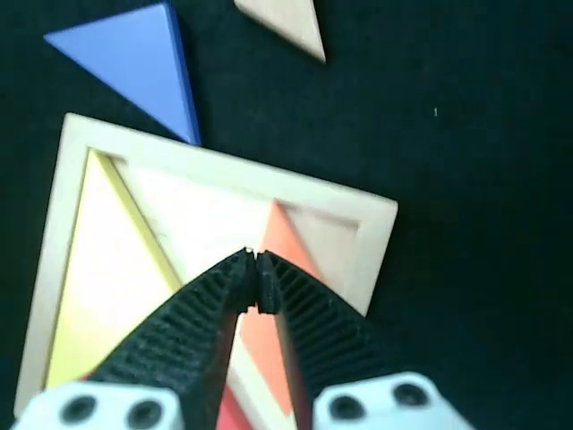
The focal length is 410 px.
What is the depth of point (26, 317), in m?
0.17
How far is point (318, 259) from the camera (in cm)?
14.5
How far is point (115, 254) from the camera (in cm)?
15.3
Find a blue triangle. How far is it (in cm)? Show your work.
Location: (132, 49)
Opposite edges: (120, 93), (175, 17)
Size in pixels = √((175 - 120)² + (93 - 17)²) = 94 px
Physical size ≈ 3.2 cm
Distance = focal length · physical size / size in pixels = 410 · 3.2 / 94 = 14.0 cm
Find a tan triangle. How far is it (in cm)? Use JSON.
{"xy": [291, 18], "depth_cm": 13.0}
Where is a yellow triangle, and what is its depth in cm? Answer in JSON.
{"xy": [120, 277], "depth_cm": 15.2}
